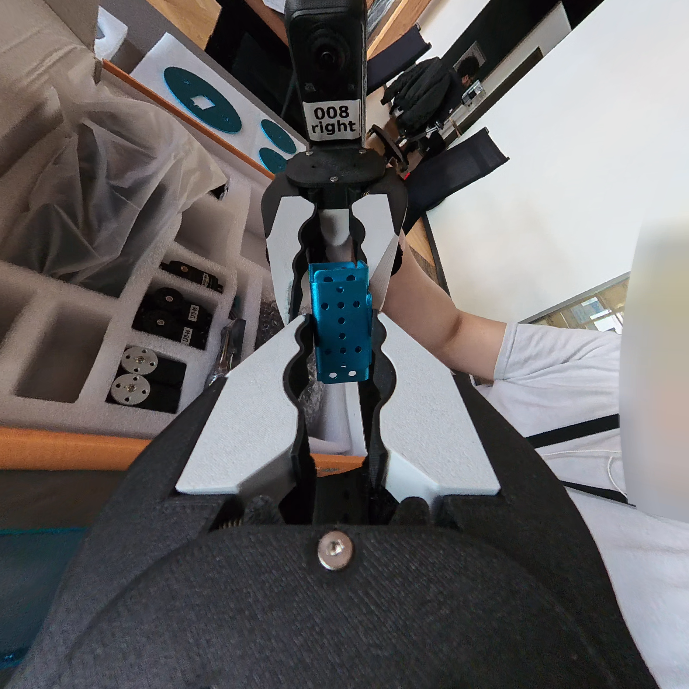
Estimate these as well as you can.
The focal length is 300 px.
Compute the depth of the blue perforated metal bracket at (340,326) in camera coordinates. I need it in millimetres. ~137 millimetres
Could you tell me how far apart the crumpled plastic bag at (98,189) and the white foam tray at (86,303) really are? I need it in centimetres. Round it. ~8 centimetres
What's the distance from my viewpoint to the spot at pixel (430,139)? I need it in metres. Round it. ~3.90 metres
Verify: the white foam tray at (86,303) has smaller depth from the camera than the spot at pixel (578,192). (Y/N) Y
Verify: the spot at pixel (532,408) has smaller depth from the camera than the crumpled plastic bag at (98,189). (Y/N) N
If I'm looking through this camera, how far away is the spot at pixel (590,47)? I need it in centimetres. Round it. ~273 centimetres
